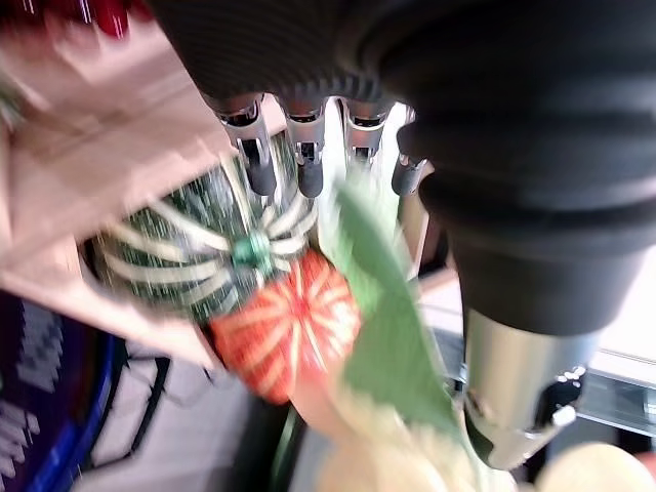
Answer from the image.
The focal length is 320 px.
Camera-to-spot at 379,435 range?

about 145 millimeters

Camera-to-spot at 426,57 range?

about 47 millimeters

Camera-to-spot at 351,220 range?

about 162 millimeters

